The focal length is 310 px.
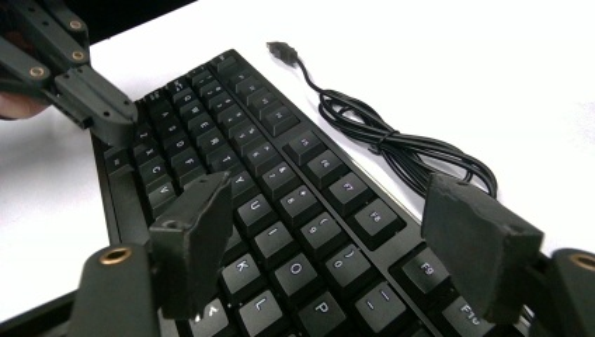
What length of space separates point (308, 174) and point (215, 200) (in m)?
0.080

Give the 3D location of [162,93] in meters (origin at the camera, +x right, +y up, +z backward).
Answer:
(-0.103, 0.057, -0.231)

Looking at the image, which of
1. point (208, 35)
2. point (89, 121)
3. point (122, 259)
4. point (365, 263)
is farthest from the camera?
point (208, 35)

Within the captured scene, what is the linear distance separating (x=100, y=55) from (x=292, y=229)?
1.095ft

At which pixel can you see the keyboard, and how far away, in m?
[281, 190], 0.150 m

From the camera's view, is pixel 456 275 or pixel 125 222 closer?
pixel 456 275

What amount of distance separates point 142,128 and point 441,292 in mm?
201

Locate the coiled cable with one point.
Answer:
[393, 141]

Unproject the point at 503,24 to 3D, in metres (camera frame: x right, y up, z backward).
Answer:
(0.159, 0.111, -0.233)

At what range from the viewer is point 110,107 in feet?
0.505

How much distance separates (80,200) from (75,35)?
0.103m

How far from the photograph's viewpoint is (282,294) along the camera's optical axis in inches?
4.76

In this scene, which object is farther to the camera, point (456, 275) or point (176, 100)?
point (176, 100)

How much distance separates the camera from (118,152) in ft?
0.653

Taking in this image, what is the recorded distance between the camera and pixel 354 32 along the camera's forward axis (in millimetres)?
267

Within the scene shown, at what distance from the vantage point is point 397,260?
4.71 inches

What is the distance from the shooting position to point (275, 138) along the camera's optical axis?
0.178m

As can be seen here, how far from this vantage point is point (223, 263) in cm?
13.4

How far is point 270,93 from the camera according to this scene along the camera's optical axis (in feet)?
0.654
